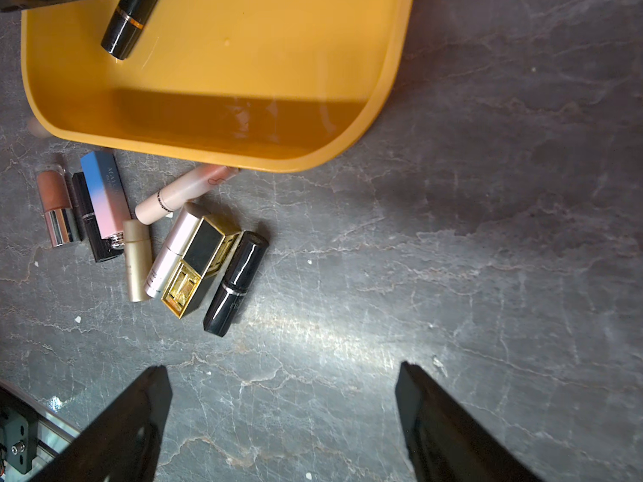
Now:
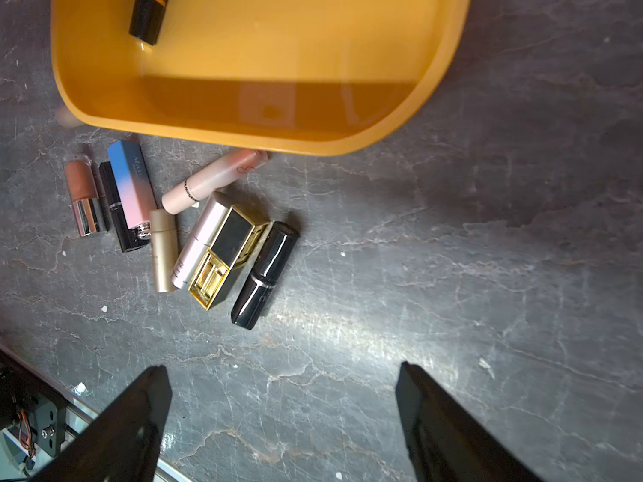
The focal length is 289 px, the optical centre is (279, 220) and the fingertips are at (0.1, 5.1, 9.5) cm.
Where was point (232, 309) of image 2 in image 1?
[204, 317]
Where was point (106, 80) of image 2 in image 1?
[78, 94]
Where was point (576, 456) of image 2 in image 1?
[518, 445]
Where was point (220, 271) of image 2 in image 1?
[192, 280]
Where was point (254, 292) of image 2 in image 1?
[224, 299]
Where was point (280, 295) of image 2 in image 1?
[252, 302]
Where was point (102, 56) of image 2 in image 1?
[74, 68]
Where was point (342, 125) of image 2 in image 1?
[306, 140]
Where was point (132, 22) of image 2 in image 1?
[104, 37]
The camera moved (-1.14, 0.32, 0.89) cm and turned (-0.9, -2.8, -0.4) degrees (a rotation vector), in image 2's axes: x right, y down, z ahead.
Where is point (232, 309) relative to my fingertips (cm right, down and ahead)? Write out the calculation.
Match in image 1: (204, 317)
Lens distortion: small
Without the rotation = (204, 317) rotated by (0.9, 2.8, 0.4) degrees = (219, 310)
Parallax in x = 219 - 232 = -13 px
Pixels from centre = 219 - 279 = -60 px
Depth = (focal length · move right - pixels from centre · move ahead) / parallax = (289 · (-1.14) - (-60) · 0.89) / (-13) = (-329.46 - (-53.4)) / (-13) = -276.06 / (-13) = 21.2 cm
Right of the camera ≈ -3.5 cm
Down from the camera ≈ 6.1 cm
Offset = (right, down, depth) - fingertips = (-3.5, 6.1, 21.2) - (0.1, 5.1, 9.5) = (-3.6, 1.0, 11.7) cm
Would closing now pinch that exact spot? no
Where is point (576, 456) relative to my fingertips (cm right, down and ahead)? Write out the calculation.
Match in image 1: (518, 445)
Lens distortion: small
Without the rotation = (518, 445) rotated by (0.9, 2.8, 0.4) degrees = (538, 449)
Parallax in x = 538 - 576 = -38 px
Pixels from centre = 538 - 279 = 259 px
Depth = (focal length · move right - pixels from centre · move ahead) / parallax = (289 · (-1.14) - 259 · 0.89) / (-38) = (-329.46 - 230.51) / (-38) = -559.97 / (-38) = 14.7 cm
Right of the camera ≈ 15.2 cm
Down from the camera ≈ 11.3 cm
Offset = (right, down, depth) - fingertips = (15.2, 11.3, 14.7) - (0.1, 5.1, 9.5) = (15.1, 6.2, 5.2) cm
Would closing now pinch that exact spot? no
